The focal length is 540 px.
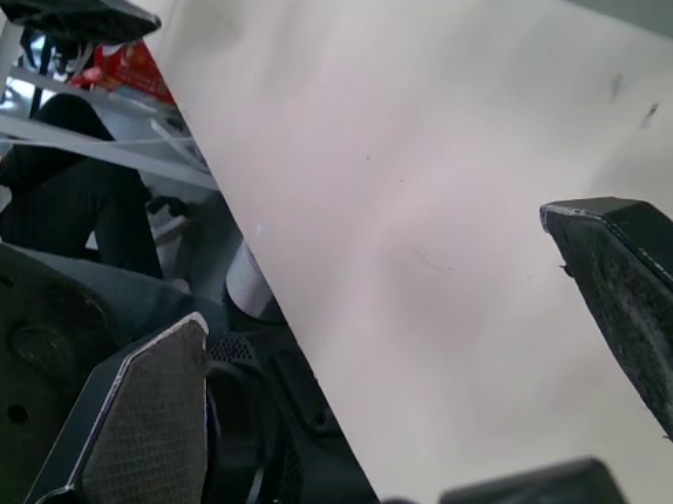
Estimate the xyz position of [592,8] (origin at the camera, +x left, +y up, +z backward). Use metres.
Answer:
(-0.074, 0.071, -0.156)

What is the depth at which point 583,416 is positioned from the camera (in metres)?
0.126

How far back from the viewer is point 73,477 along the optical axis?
2.47 inches

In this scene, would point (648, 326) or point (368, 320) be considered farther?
point (368, 320)

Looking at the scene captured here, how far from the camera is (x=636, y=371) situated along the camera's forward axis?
79 mm

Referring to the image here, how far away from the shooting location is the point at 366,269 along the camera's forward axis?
7.21 inches

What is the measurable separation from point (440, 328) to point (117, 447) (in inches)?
4.18

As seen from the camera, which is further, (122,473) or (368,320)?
(368,320)

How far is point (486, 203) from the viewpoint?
161mm

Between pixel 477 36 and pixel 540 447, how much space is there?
132mm

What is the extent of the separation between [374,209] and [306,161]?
0.152ft

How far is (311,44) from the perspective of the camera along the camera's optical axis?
9.64 inches

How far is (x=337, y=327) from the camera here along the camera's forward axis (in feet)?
0.602

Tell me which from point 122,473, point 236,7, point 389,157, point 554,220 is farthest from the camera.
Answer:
point 236,7

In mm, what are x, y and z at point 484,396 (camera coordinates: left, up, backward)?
(-39, -38, -144)

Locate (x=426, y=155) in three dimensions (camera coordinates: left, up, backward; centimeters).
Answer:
(-3.0, 3.2, -18.1)

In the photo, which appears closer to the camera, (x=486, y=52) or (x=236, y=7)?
(x=486, y=52)

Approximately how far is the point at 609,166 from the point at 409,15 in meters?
0.106

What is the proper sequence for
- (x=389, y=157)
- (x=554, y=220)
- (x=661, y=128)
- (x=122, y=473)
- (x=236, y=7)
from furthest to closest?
(x=236, y=7)
(x=389, y=157)
(x=661, y=128)
(x=554, y=220)
(x=122, y=473)

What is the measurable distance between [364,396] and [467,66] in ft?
0.374

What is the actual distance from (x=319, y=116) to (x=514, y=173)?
0.096 m

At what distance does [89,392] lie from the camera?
0.076 meters

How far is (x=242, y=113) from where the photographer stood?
26.4 centimetres
